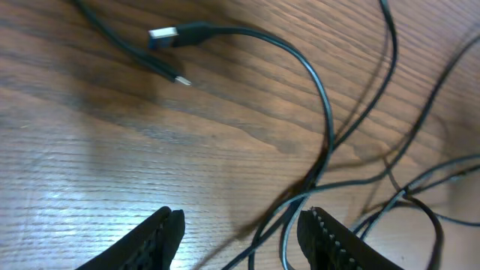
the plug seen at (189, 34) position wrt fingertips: 2.9 cm to the left, 6.3 cm up and 7.6 cm forward
